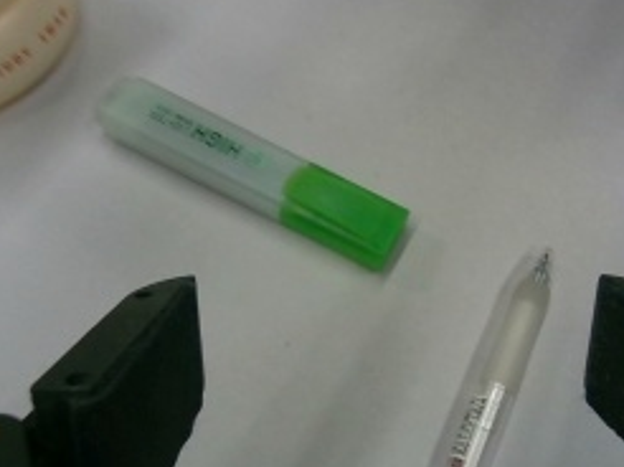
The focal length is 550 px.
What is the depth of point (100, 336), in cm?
7.6
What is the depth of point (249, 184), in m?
0.19
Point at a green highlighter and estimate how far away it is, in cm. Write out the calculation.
Location: (176, 133)
Edges: (107, 98), (398, 243)
Size in the image = √((398 − 107)² + (243 − 98)²) = 325 px
Physical size ≈ 11.9 cm
Distance from the camera = focal length × physical size ÷ size in the image = 550 × 11.9 ÷ 325 = 20.1 cm
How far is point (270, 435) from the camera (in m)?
0.17
